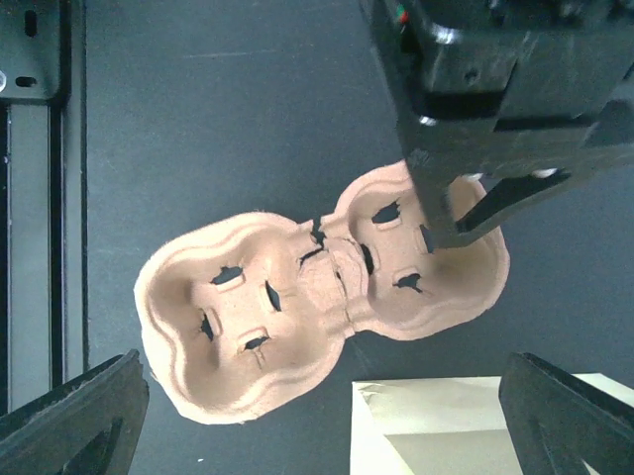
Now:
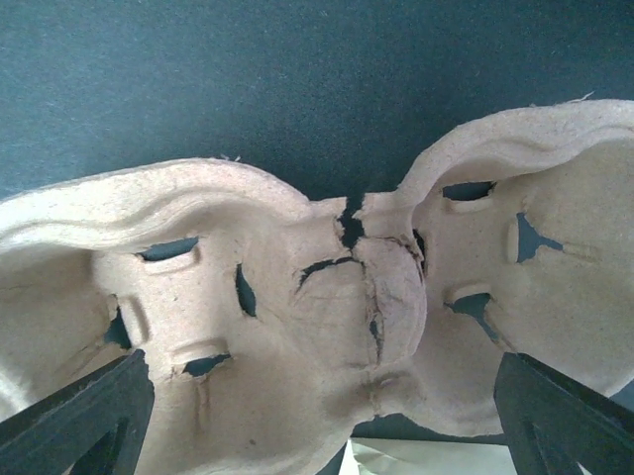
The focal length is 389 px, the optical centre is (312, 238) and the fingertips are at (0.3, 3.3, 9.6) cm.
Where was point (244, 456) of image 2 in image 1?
[289, 367]
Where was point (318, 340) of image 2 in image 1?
[314, 289]
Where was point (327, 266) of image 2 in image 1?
[311, 255]
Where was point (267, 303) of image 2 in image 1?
[286, 290]
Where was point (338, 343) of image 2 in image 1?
[323, 287]
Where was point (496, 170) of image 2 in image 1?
[383, 198]
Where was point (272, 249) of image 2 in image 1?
[283, 257]
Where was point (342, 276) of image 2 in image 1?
[318, 257]
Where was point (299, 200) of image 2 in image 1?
[292, 223]
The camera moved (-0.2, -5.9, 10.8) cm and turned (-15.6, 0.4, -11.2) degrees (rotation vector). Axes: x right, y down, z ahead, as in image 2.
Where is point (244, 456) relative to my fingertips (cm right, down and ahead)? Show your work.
Match in image 1: (289, 367)
Lens distortion: small
With the camera's turn undone = (289, 367) rotated by (15.6, -0.4, 11.2) degrees = (274, 251)
Shift in y = 251 - 456 = -205 px
Pixels from centre = 251 - 238 = 13 px
Depth = (focal length * move down - pixels from centre * move ahead) / shift = (389 * (-5.9) - 13 * 10.8) / (-205) = (-2295.1 - 140.4) / (-205) = -2435.5 / (-205) = 11.9 cm
Right of the camera = (x - centre x) * depth / focal length = (244 - 312) * 11.9 / 389 = -2.1 cm
Down from the camera = (y - centre y) * depth / focal length = (456 - 238) * 11.9 / 389 = 6.7 cm
From the fingertips = (right, down, depth) - fingertips = (-2.1, 6.7, 11.9) - (0.3, 3.3, 9.6) = (-2.4, 3.4, 2.3) cm
Would the fingertips close on that exact spot? no
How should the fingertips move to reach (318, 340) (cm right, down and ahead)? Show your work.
Match in image 1: (314, 289)
Lens distortion: small
With the camera's turn undone = (314, 289) rotated by (15.6, -0.4, 11.2) degrees = (312, 182)
Shift in y = 182 - 340 = -158 px
Pixels from centre = 182 - 238 = -56 px
Depth = (focal length * move down - pixels from centre * move ahead) / shift = (389 * (-5.9) - (-56) * 10.8) / (-158) = (-2295.1 - (-604.8)) / (-158) = -1690.3 / (-158) = 10.7 cm
Right of the camera = (x - centre x) * depth / focal length = (318 - 312) * 10.7 / 389 = 0.2 cm
Down from the camera = (y - centre y) * depth / focal length = (340 - 238) * 10.7 / 389 = 2.8 cm
From the fingertips = (right, down, depth) - fingertips = (0.2, 2.8, 10.7) - (0.3, 3.3, 9.6) = (-0.1, -0.5, 1.1) cm
Would the fingertips close on that exact spot? maybe
